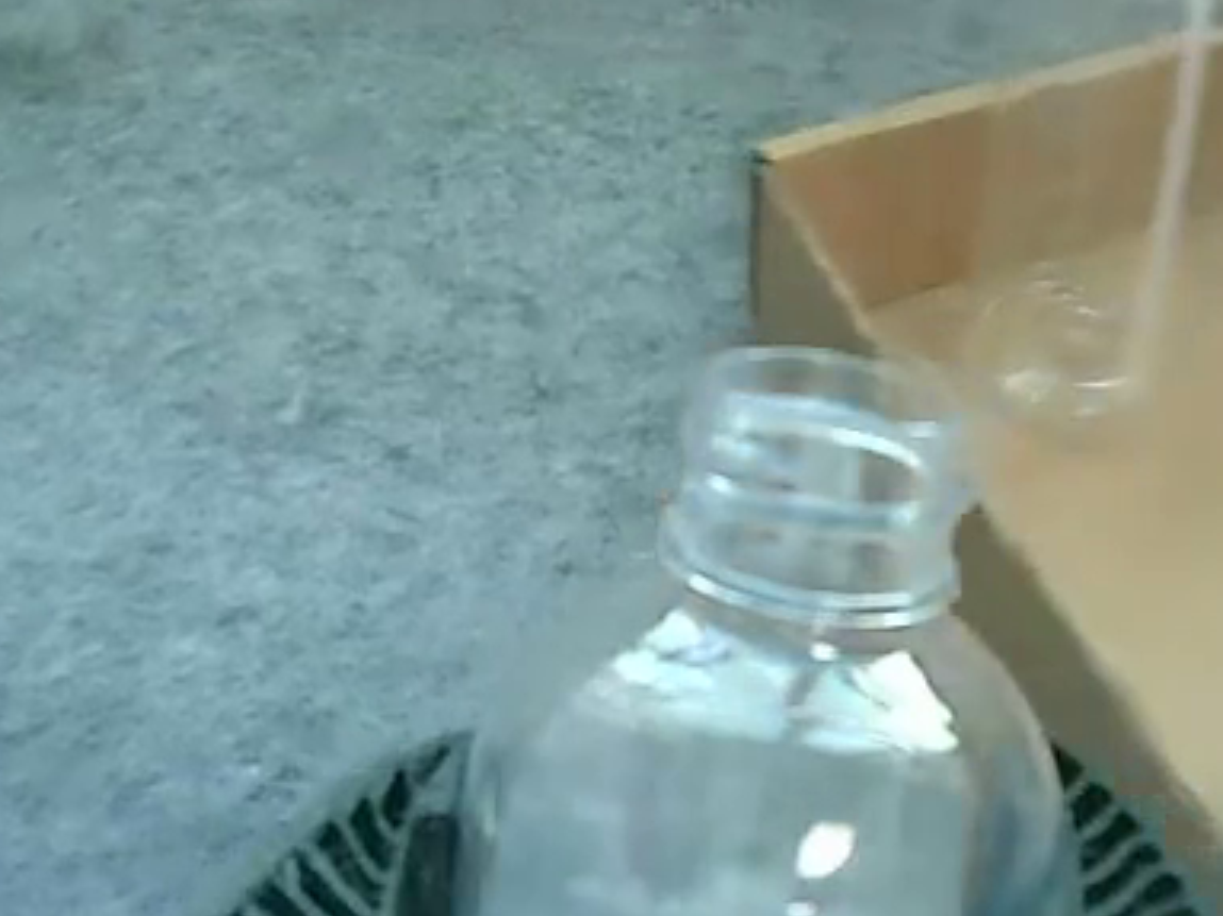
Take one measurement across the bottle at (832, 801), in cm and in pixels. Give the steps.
Actual size ~ 4.5 cm
Edge pixels: (464, 801), (1058, 801)
Size in the image = 1058 - 464 = 594 px
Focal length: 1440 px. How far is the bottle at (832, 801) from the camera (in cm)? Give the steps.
Distance from the camera = focal length * actual size / size in the image = 1440 * 4.5 / 594 = 10.9 cm
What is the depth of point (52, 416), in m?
0.27
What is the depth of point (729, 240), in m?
0.30
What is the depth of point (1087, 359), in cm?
26.3
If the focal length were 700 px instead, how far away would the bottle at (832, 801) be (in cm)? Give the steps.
Distance from the camera = focal length * actual size / size in the image = 700 * 4.5 / 594 = 5.3 cm
